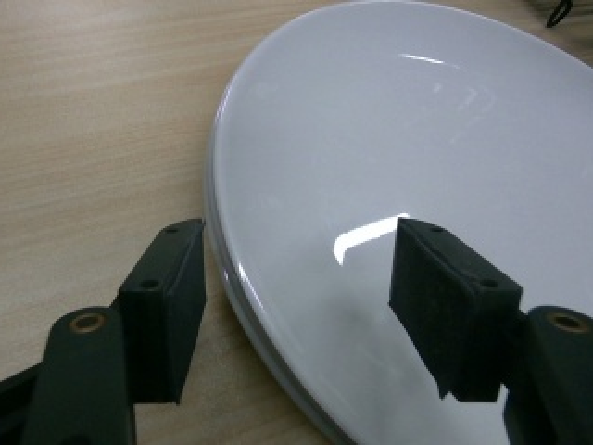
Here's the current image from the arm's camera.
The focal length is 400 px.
Answer this for the image: the surface at (125,152) closer to the camera than the surface at (165,423)? Yes or no? -> No.
How far does the surface at (178,73) lie from the point of view of this shot? -> 16.8 cm.
please estimate depth for the surface at (508,228) -> 16.9 cm.
Which is at less depth: the surface at (462,180) or the surface at (377,284)? -> The surface at (377,284).
